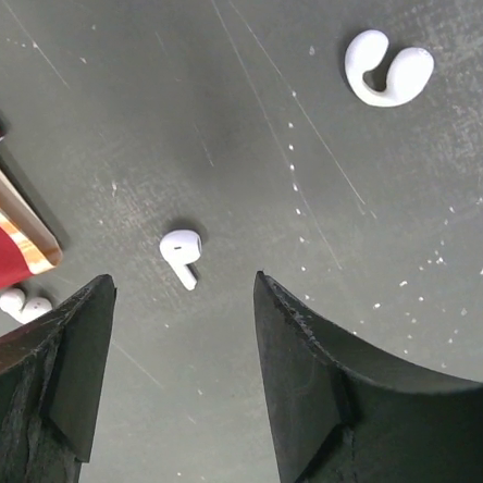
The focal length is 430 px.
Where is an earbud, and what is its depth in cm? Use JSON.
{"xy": [410, 69], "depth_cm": 13.8}
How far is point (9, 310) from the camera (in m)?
0.223
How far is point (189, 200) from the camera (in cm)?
18.6
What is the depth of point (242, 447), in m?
0.252
